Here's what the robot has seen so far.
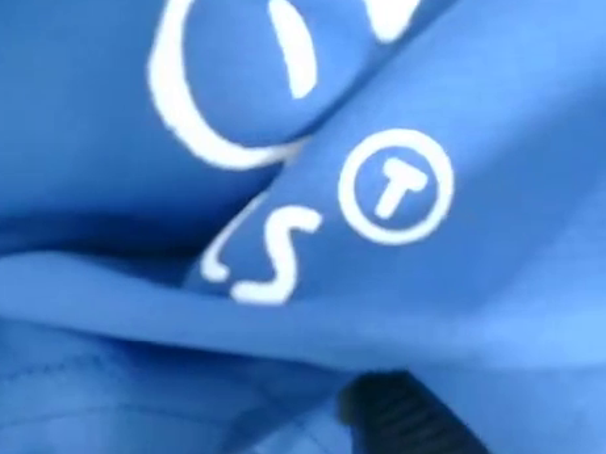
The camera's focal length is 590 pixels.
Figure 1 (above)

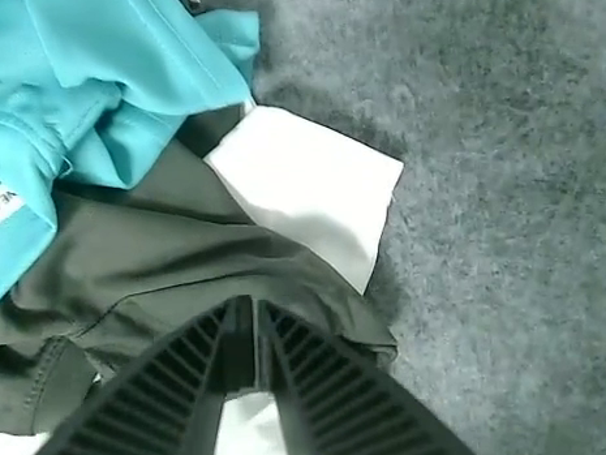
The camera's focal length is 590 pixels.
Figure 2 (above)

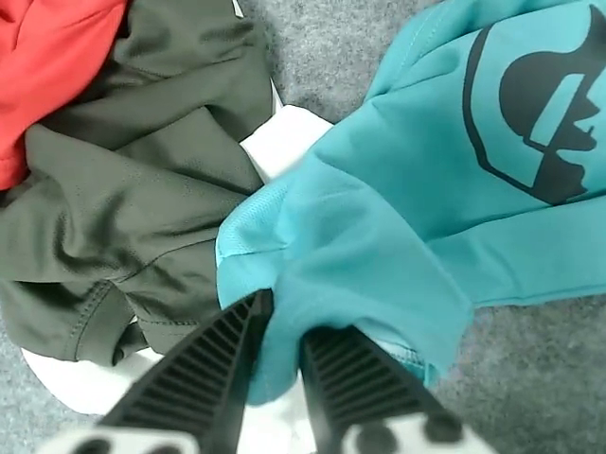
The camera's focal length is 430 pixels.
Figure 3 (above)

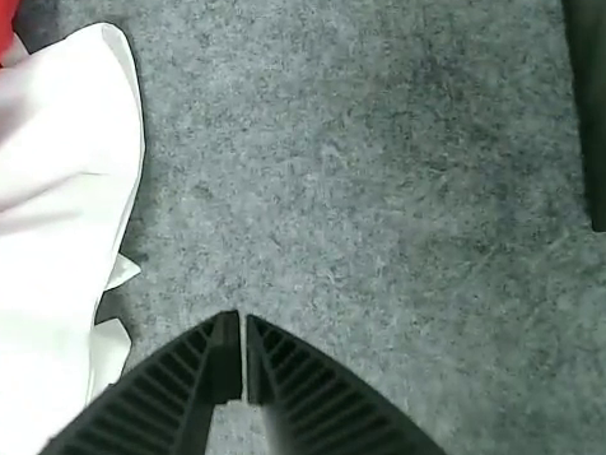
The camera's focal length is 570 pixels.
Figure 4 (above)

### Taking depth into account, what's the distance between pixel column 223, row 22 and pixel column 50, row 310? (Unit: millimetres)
150

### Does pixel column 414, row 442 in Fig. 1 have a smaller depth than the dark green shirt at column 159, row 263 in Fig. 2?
Yep.

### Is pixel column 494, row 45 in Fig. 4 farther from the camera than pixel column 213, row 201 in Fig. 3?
Yep.

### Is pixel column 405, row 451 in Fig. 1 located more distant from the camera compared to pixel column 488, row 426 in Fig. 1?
Nope.

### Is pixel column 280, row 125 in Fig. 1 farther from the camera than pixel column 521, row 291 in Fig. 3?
Nope.

